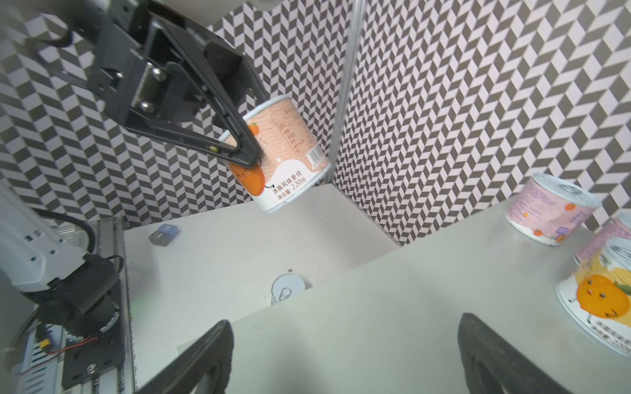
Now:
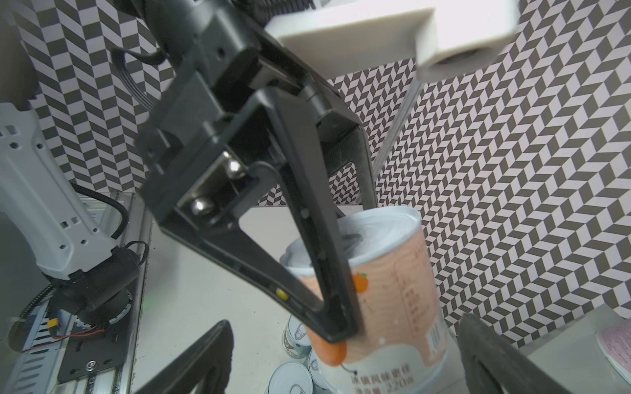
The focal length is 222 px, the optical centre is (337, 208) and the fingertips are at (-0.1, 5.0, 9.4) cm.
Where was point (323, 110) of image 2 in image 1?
[204, 41]
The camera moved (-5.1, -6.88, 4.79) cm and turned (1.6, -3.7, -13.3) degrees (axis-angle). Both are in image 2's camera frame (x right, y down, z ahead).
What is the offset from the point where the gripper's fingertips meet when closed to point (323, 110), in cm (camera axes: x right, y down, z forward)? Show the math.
Same point in image 1: (204, 41)
Lens distortion: small, but non-square pixels can throw off triangulation
Depth by eye ≈ 10.2 cm
Right of the camera ≈ -0.6 cm
Down from the camera ≈ -4.3 cm
Offset = (right, down, depth) − fingertips = (-0.6, -4.3, 10.2) − (-0.1, 5.0, 9.4) = (-0.5, -9.3, 0.8) cm
Is that point where the fingertips would close? no
